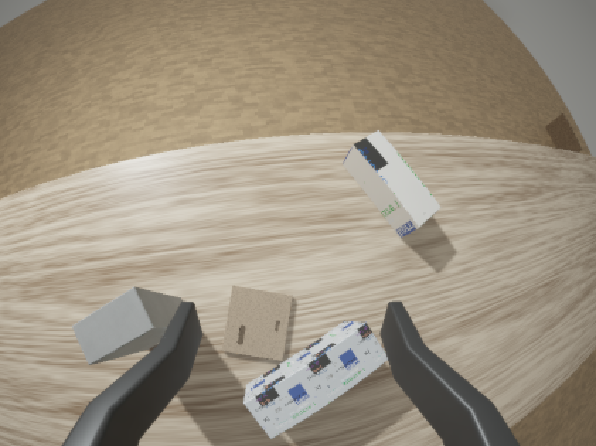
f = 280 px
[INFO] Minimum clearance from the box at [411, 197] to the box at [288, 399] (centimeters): 13.6
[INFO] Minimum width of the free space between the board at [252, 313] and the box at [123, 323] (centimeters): 3.8
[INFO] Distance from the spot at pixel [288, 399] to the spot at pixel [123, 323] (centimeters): 15.8
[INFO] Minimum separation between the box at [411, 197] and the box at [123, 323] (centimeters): 27.6
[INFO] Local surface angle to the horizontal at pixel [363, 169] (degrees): 89
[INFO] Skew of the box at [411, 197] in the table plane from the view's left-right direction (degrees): 54
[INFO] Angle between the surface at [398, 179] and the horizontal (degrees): 0
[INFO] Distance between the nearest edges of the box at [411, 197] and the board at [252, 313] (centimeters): 16.4
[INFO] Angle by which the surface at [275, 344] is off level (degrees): 0
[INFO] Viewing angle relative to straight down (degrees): 20
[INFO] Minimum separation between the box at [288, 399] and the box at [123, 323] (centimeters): 9.4
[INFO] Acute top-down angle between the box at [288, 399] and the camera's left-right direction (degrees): 33
